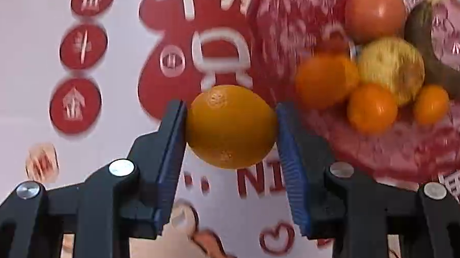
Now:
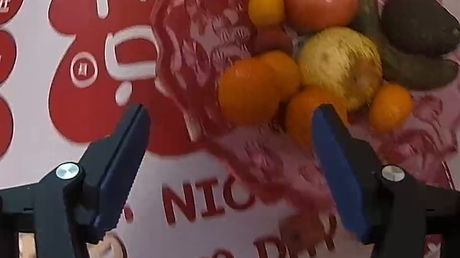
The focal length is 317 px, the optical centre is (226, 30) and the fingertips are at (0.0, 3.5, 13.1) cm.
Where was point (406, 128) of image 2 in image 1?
[444, 123]
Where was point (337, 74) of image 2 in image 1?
[389, 74]
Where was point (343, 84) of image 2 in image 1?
[393, 82]
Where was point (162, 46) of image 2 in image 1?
[253, 43]
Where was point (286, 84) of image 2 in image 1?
[347, 81]
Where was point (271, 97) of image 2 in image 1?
[334, 91]
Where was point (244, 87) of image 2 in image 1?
[312, 82]
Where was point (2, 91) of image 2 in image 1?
[91, 74]
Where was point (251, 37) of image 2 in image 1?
[317, 43]
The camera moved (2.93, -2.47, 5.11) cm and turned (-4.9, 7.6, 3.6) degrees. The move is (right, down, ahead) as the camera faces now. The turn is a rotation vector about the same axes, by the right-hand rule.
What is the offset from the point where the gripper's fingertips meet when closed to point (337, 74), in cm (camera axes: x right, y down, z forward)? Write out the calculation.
Same point in image 1: (389, 74)
Lens distortion: noticeable, but triangulation still works here
Without the rotation = (389, 74) rotated by (4.9, -7.6, -3.6) degrees = (340, 37)
Shift in y = 37 - 74 = -37 px
Pixels from centre = 37 - 30 = 7 px
Depth = (focal length × move down - pixels from centre × move ahead) / shift = (317 × (-2.47) - 7 × 5.11) / (-37) = (-782.99 - 35.77) / (-37) = -818.76 / (-37) = 22.1 cm
Right of the camera ≈ 8.2 cm
Down from the camera ≈ 3.2 cm
Offset = (right, down, depth) - fingertips = (8.2, 3.2, 22.1) - (0.0, 3.5, 13.1) = (8.2, -0.3, 9.0) cm
Would the fingertips close on that exact spot? no
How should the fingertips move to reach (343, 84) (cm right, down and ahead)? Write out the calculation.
Same point in image 1: (393, 82)
Lens distortion: noticeable, but triangulation still works here
Without the rotation = (393, 82) rotated by (4.9, -7.6, -3.6) degrees = (343, 44)
Shift in y = 44 - 84 = -40 px
Pixels from centre = 44 - 30 = 14 px
Depth = (focal length × move down - pixels from centre × move ahead) / shift = (317 × (-2.47) - 14 × 5.11) / (-40) = (-782.99 - 71.54) / (-40) = -854.53 / (-40) = 21.4 cm
Right of the camera ≈ 8.4 cm
Down from the camera ≈ 3.9 cm
Offset = (right, down, depth) - fingertips = (8.4, 3.9, 21.4) - (0.0, 3.5, 13.1) = (8.4, 0.4, 8.3) cm
Would the fingertips close on that exact spot? no
